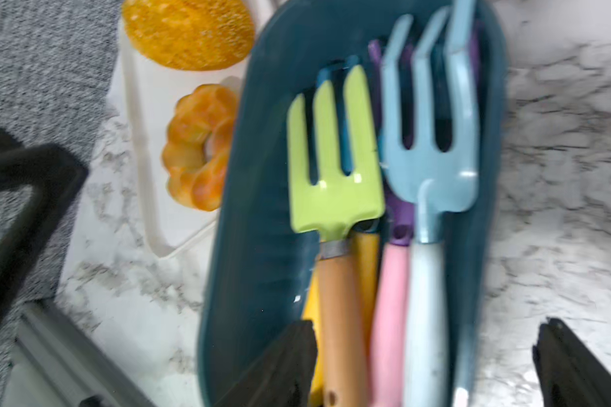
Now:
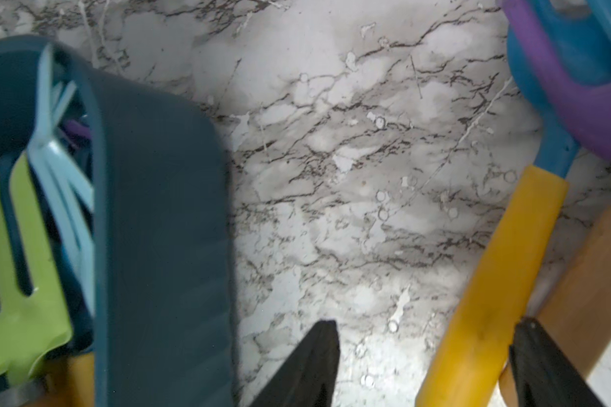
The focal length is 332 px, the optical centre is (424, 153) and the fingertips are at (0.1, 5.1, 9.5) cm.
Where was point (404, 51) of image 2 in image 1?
out of view
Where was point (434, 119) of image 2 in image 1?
out of view
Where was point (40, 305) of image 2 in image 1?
[357, 184]
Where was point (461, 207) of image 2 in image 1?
out of view
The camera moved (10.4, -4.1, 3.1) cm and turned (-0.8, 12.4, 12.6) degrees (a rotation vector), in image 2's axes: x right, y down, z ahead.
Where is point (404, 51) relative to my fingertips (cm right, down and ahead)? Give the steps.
In image 1: out of view, so can't triangulate
Depth ≈ 16.2 cm
Right of the camera ≈ -1.0 cm
Down from the camera ≈ -4.6 cm
From the fingertips = (right, down, depth) − fingertips = (-1.0, -4.6, 16.2) − (0.1, 5.1, 9.5) = (-1.1, -9.7, 6.7) cm
Between the fingers? no
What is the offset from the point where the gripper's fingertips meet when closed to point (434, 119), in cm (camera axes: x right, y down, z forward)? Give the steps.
In image 1: out of view, so can't triangulate
Depth ≈ 15.6 cm
Right of the camera = (x − centre x) × depth / focal length = (434 − 424) × 15.6 / 332 = 0.5 cm
Down from the camera = (y − centre y) × depth / focal length = (119 − 153) × 15.6 / 332 = -1.6 cm
From the fingertips = (right, down, depth) − fingertips = (0.5, -1.6, 15.6) − (0.1, 5.1, 9.5) = (0.4, -6.7, 6.1) cm
Between the fingers? no
